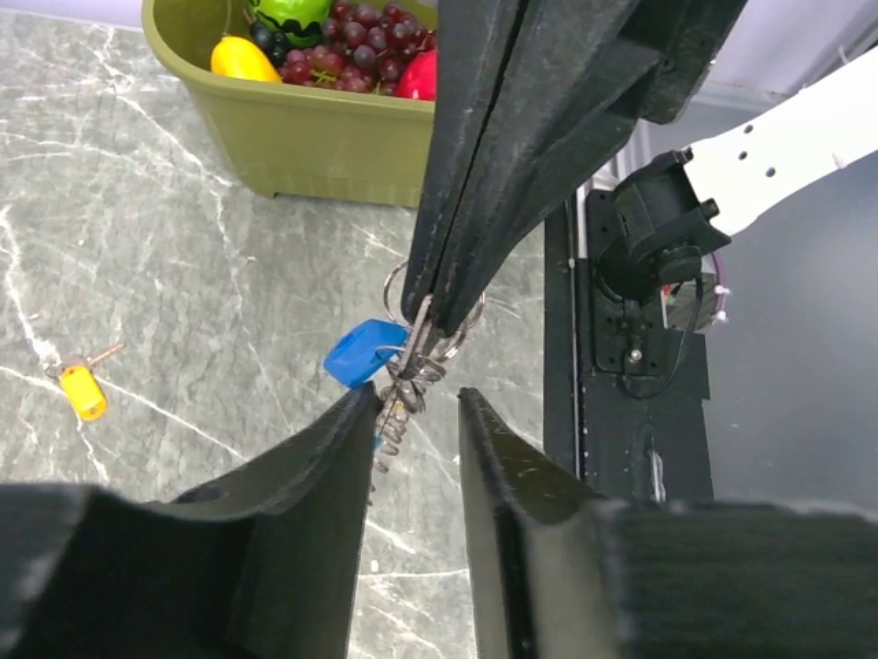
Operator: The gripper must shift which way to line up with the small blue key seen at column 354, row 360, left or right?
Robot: For the small blue key seen at column 354, row 360, it's left.
